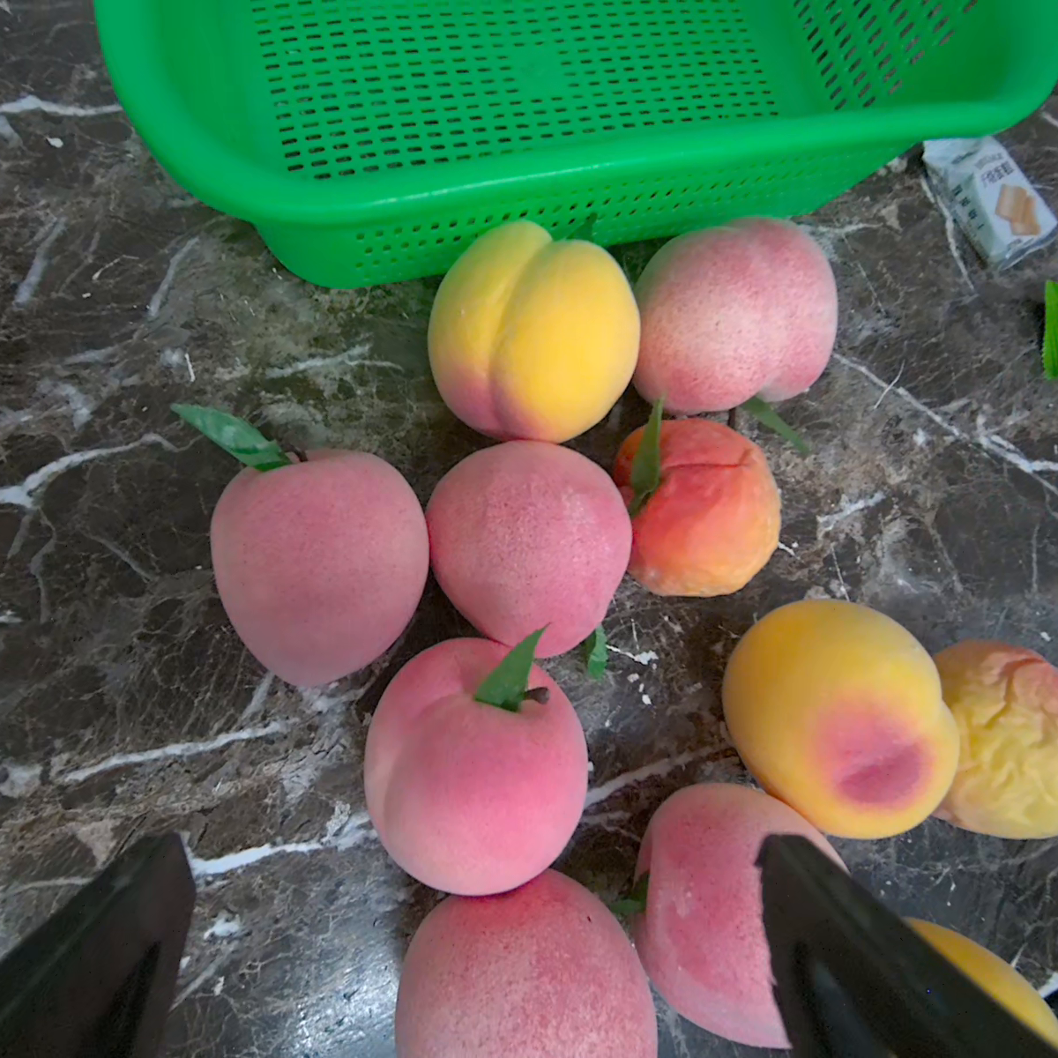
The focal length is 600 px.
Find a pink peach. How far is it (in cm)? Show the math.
Pixel: (520, 972)
Edge pixels: (403, 964), (638, 964)
Apparent size = 638 − 403 = 235 px
Actual size ≈ 7.5 cm
Depth = focal length × actual size / apparent size = 600 × 7.5 / 235 = 19.1 cm
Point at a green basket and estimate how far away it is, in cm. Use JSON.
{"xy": [380, 126], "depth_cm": 29.2}
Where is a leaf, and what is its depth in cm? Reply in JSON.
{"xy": [227, 431], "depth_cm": 19.6}
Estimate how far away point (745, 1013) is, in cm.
18.2
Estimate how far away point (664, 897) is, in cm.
19.9
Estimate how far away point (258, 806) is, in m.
0.23
